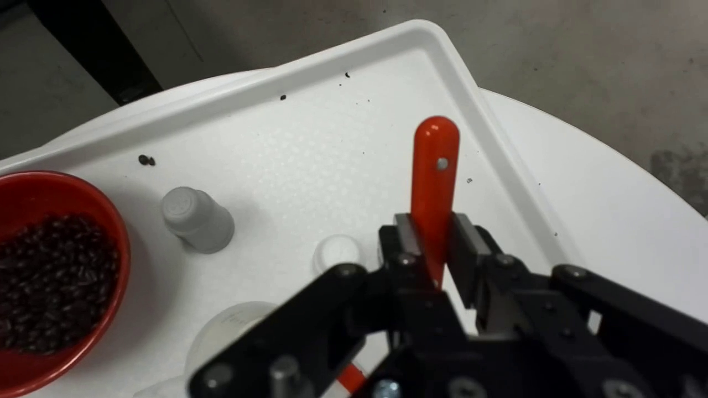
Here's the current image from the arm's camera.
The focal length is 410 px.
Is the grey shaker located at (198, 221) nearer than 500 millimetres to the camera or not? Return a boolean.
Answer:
True
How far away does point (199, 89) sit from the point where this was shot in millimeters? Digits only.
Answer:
406
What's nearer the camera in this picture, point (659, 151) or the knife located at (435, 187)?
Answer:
knife located at (435, 187)
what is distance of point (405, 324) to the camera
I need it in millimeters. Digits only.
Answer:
95
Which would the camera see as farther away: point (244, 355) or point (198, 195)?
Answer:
point (198, 195)
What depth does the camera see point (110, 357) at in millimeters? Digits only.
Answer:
328
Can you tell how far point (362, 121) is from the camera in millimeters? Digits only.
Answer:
402
